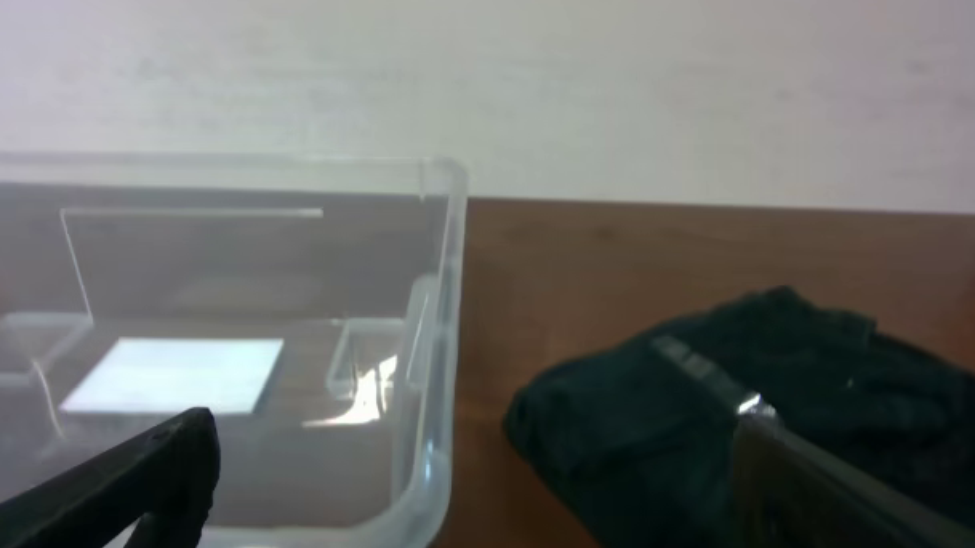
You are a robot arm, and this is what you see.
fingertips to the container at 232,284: 340 mm.
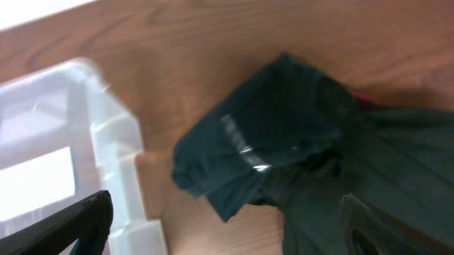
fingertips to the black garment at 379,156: 292 mm.
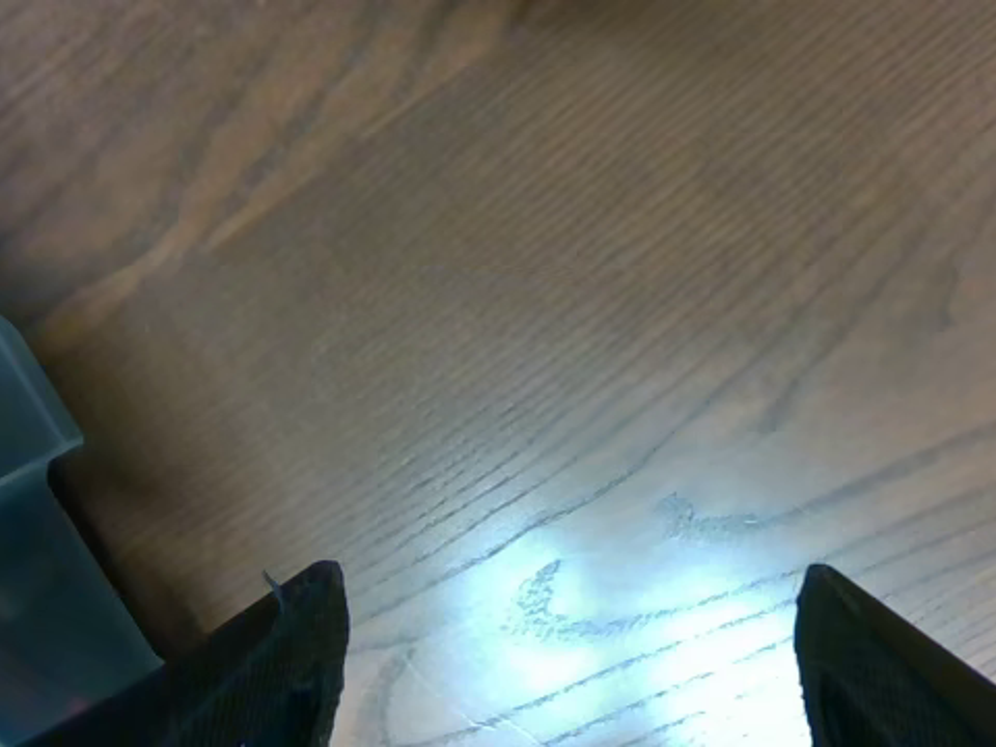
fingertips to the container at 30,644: 254 mm.
